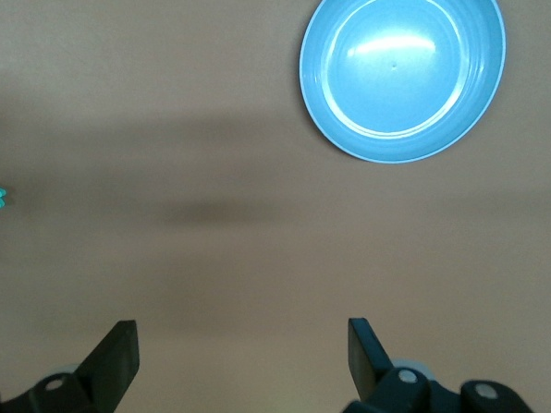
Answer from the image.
In the wrist view, how should the gripper be shifted to sit in line with the blue plate located at column 404, row 51 (cm)? -> 15.3 centimeters to the right and 18.1 centimeters up.
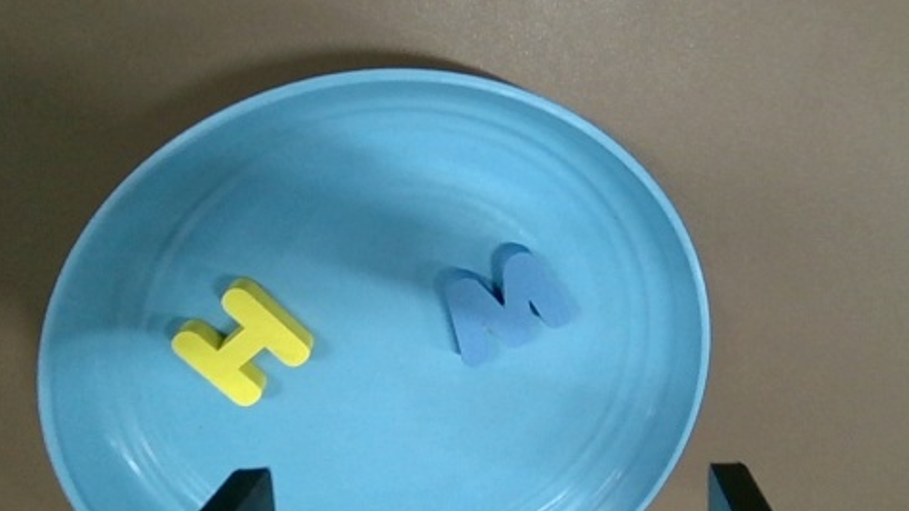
In the wrist view, how should the gripper be shifted to sit in line with the blue plate located at column 450, row 489 (cm)? -> 2.0 centimeters to the left and 5.1 centimeters down.
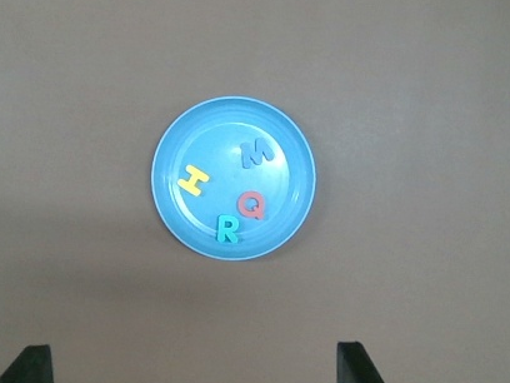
In the wrist view, how should the gripper be shifted to sit in line with the blue plate located at column 234, row 174 (cm)? -> 2.3 centimeters to the right and 0.7 centimeters up.
